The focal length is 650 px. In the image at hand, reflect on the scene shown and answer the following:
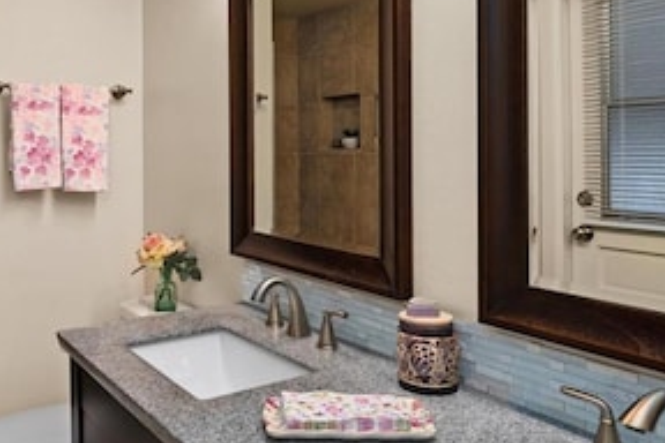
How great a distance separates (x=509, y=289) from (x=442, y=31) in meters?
0.51

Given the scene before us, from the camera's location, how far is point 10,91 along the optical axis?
2097mm

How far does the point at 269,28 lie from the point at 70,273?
47.9 inches

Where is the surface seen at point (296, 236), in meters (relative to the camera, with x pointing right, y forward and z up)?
(-0.11, 1.76, -0.03)

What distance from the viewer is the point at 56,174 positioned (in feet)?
7.22

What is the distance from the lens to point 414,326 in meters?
1.33

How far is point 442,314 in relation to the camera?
4.41 feet

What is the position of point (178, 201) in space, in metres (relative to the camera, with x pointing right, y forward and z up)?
(-0.55, 2.26, 0.07)

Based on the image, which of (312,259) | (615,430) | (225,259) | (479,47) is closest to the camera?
(615,430)

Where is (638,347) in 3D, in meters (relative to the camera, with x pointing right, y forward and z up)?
(0.43, 1.09, -0.18)

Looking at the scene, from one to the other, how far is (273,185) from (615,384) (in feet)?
3.20

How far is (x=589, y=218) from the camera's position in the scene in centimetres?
117

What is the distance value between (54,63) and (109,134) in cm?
34

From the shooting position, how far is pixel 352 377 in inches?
54.9

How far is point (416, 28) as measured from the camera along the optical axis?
1.39 meters

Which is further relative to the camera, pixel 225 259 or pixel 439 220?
pixel 225 259

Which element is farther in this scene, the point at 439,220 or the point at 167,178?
the point at 167,178

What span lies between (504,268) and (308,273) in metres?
0.57

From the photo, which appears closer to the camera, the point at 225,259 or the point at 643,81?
the point at 643,81

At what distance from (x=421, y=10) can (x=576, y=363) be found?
0.72 metres

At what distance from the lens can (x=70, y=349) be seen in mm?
1515

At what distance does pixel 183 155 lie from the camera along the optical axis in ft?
7.30

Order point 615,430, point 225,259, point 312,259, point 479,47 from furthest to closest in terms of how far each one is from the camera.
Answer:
1. point 225,259
2. point 312,259
3. point 479,47
4. point 615,430
